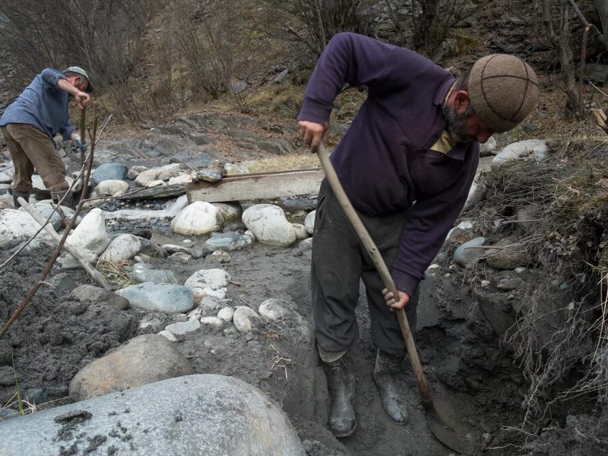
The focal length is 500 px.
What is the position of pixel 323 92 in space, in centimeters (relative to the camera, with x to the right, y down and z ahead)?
(9, -58, 213)

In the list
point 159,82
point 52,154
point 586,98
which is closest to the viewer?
point 52,154

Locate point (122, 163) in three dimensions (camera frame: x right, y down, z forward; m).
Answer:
(-3.15, -1.13, 8.66)

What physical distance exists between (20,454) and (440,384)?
2722 mm

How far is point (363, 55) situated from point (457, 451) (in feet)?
7.86

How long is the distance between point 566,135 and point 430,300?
3.35 m

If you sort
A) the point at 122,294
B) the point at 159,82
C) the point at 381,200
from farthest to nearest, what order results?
the point at 159,82
the point at 122,294
the point at 381,200

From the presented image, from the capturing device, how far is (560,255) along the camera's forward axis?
2.73 m

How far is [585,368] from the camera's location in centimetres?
253

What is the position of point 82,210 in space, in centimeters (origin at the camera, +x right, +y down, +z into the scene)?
(-272, -22, 614)

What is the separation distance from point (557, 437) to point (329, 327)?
49.9 inches

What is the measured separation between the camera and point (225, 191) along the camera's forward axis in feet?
18.7

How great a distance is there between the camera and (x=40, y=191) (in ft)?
21.4

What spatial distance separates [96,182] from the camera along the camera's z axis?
23.5 ft

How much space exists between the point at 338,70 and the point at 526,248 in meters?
1.85

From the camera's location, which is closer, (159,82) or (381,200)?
(381,200)

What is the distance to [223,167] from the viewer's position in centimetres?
670

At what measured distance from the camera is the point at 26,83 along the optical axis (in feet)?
43.5

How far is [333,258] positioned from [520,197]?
1810mm

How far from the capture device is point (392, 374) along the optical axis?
10.4ft

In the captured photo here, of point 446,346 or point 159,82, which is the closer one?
point 446,346

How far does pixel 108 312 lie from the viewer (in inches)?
109

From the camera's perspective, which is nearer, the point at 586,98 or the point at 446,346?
the point at 446,346
